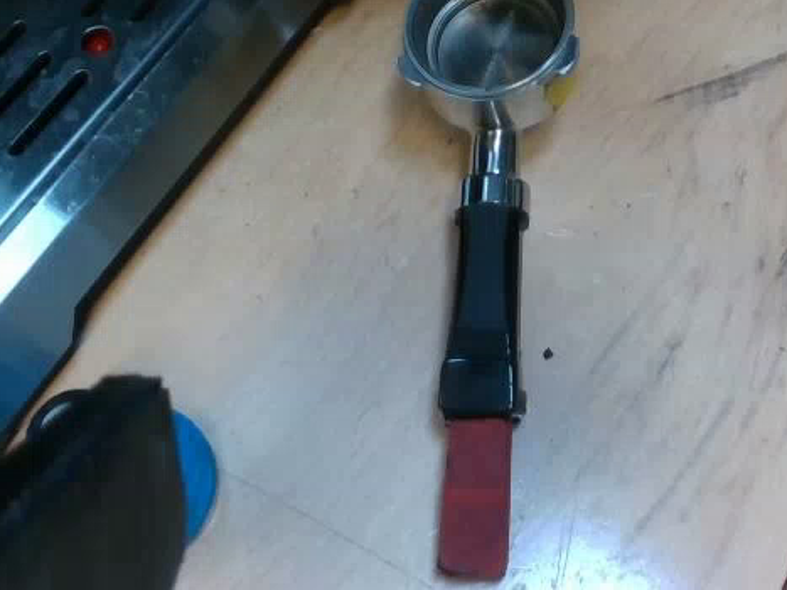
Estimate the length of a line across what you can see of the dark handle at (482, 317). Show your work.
Real size ≈ 7.5 cm
Edge pixels: (482, 417), (484, 203)
Apparent size = √((484 - 482)² + (417 - 203)²) = 214 px
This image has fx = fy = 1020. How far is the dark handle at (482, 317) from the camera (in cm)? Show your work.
Distance from the camera = focal length · real size / apparent size = 1020 · 7.5 / 214 = 35.7 cm
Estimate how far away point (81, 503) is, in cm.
9.3
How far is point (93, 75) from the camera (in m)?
0.34
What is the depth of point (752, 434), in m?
0.34
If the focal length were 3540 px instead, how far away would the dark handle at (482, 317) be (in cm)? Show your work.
Distance from the camera = focal length · real size / apparent size = 3540 · 7.5 / 214 = 124.1 cm
